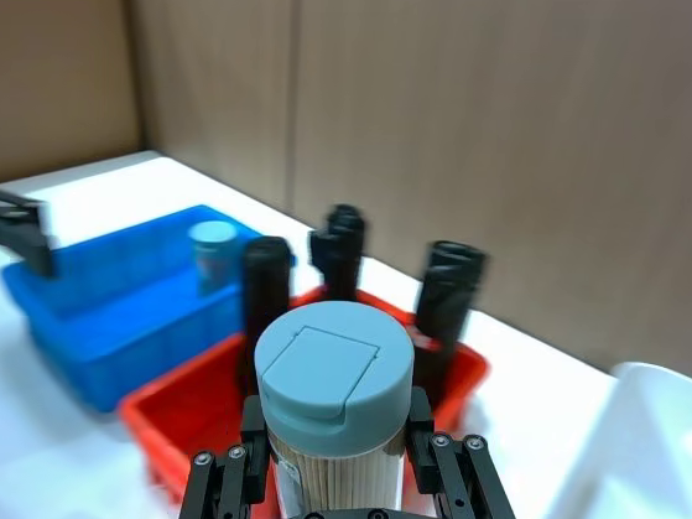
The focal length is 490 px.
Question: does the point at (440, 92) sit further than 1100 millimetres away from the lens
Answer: no

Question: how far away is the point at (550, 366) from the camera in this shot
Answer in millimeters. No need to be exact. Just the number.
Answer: 521

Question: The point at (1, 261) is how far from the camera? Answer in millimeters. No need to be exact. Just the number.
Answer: 574

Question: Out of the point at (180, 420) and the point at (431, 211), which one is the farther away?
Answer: point at (431, 211)

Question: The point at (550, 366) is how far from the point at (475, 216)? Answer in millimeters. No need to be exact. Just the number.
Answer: 178

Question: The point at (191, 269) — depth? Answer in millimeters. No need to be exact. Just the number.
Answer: 598

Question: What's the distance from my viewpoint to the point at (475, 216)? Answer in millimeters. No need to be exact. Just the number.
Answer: 552

